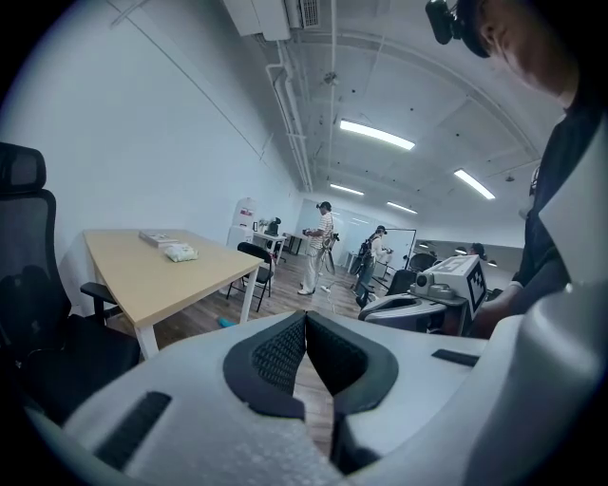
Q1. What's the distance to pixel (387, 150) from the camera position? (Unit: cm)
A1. 311.5 centimeters

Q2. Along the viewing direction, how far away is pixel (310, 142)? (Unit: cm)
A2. 380.5 centimeters

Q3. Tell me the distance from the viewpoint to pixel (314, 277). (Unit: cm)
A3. 257.7 centimeters

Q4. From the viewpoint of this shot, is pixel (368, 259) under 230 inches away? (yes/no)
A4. yes

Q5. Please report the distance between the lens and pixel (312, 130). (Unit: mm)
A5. 3337 millimeters

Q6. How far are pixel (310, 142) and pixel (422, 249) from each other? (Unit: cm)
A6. 600.5 centimeters

